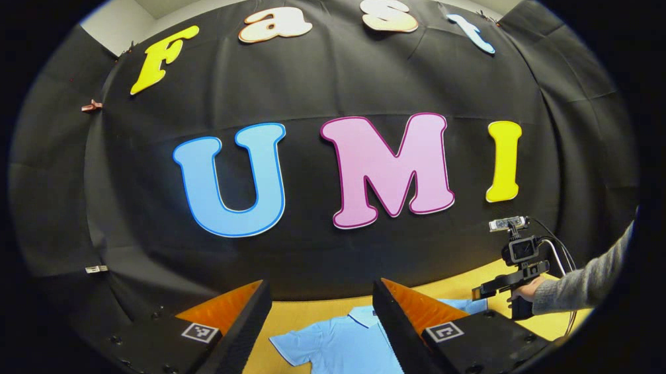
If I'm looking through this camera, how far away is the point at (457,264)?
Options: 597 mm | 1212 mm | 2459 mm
597 mm

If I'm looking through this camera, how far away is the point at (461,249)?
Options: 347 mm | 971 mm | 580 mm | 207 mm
580 mm

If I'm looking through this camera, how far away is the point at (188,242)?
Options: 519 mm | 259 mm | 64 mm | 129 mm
519 mm

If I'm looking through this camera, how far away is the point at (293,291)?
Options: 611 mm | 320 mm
611 mm

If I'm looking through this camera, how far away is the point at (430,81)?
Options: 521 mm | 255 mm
521 mm

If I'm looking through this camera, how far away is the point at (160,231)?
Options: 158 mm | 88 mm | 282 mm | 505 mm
505 mm

